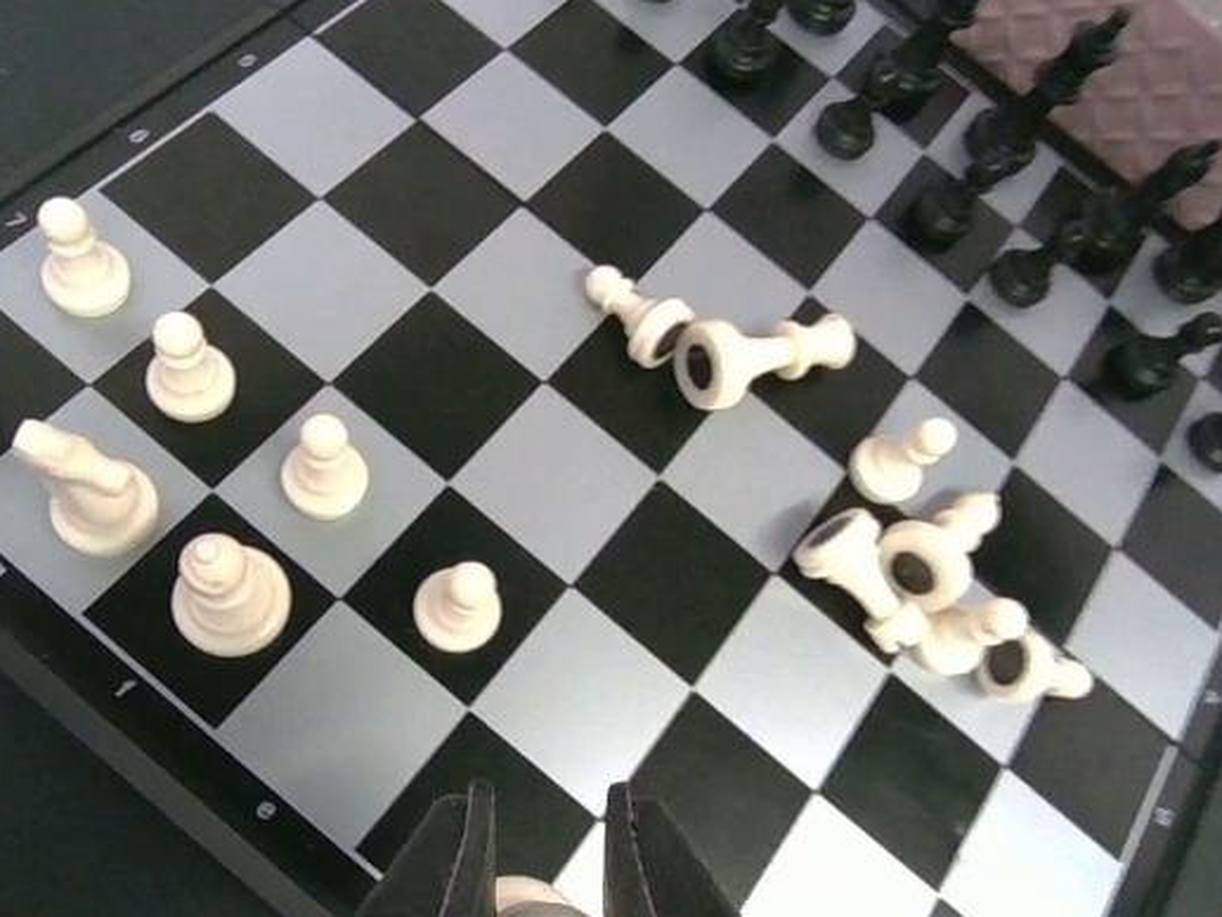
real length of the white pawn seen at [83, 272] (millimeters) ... 22
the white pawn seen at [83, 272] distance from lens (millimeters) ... 172
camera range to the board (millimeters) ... 203
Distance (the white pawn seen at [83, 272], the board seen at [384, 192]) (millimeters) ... 65
